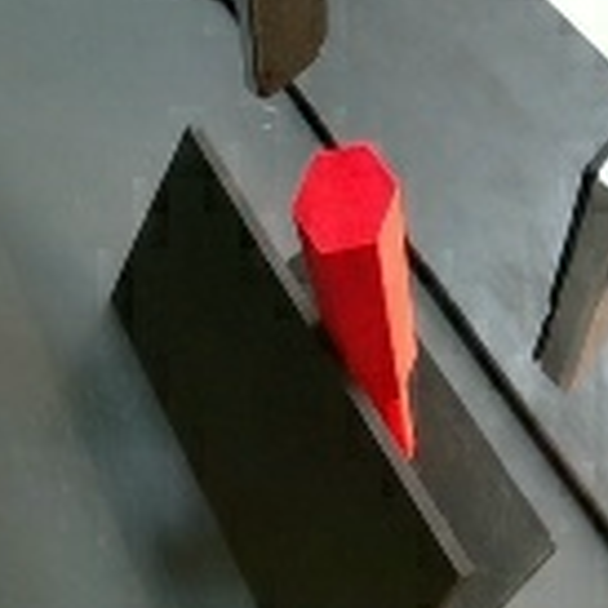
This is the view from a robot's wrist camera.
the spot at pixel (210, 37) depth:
18.1 inches
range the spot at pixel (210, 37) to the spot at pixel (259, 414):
12.8 inches
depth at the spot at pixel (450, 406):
9.0 inches
